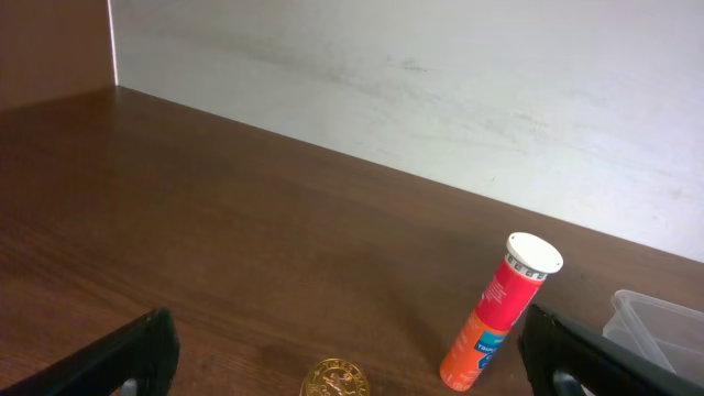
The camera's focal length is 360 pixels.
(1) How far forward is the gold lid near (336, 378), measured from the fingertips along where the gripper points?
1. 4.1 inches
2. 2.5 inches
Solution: 1
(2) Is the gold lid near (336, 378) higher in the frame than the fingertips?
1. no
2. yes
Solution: 1
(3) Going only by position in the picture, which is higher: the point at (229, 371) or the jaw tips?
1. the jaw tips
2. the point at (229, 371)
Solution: 1
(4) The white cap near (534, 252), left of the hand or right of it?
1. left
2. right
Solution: 2
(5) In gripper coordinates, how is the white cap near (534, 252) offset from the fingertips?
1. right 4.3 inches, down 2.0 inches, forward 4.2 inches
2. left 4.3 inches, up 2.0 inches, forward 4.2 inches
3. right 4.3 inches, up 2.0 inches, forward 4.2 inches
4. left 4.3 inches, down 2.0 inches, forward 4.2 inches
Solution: 1
